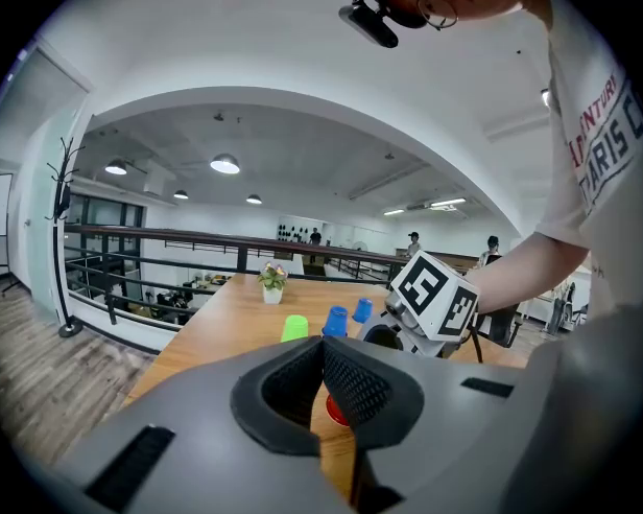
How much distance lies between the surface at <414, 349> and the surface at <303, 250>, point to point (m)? I get 0.932 m.
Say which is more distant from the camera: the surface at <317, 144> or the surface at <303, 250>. the surface at <317, 144>
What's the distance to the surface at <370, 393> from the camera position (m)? The depth is 0.058 m.
